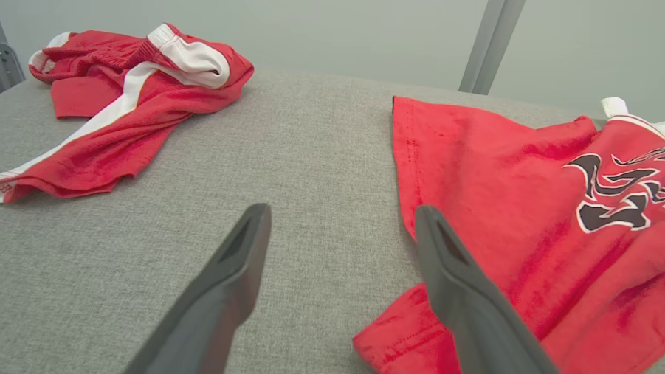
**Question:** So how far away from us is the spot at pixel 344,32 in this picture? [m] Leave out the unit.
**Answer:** 0.720

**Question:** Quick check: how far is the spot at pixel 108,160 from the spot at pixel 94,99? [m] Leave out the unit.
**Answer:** 0.102

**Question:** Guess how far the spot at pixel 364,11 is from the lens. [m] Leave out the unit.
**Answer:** 0.694

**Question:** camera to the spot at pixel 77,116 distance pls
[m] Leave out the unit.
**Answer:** 0.299

